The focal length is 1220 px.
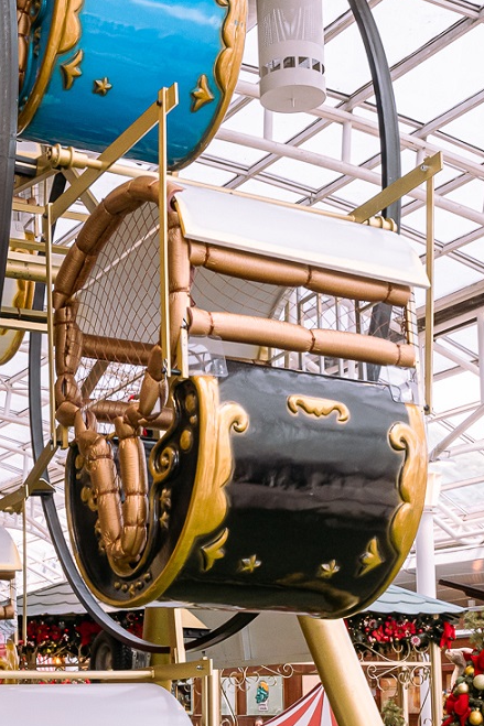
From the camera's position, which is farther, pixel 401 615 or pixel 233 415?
pixel 401 615

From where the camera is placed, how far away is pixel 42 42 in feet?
11.8

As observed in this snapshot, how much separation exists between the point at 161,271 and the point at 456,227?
14853 millimetres

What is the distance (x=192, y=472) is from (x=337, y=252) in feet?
2.51

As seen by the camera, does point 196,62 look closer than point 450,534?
Yes

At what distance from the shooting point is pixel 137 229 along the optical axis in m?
3.49

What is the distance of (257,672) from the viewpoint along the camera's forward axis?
14.6m

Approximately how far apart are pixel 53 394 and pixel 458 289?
16.2m

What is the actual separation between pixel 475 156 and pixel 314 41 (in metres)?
6.98

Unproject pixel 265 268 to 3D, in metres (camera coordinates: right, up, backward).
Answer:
(0.06, 0.23, -3.11)

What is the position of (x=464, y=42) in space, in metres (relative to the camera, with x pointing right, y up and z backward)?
(2.20, 3.17, -12.78)

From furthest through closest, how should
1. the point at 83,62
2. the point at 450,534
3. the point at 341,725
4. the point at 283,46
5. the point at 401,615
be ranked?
the point at 450,534
the point at 401,615
the point at 283,46
the point at 341,725
the point at 83,62

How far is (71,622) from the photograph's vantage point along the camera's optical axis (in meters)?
12.1

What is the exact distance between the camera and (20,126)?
12.6 ft

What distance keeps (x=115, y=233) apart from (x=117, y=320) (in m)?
0.94

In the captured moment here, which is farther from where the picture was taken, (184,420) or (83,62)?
(83,62)

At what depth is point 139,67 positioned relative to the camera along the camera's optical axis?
373 centimetres

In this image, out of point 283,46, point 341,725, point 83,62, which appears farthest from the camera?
point 283,46

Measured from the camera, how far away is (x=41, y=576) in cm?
3402

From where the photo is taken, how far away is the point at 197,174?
15.7 metres

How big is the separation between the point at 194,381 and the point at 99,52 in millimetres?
1278

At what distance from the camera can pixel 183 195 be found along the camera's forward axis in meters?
3.00

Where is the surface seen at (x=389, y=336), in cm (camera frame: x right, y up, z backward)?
(40, 7, -337)
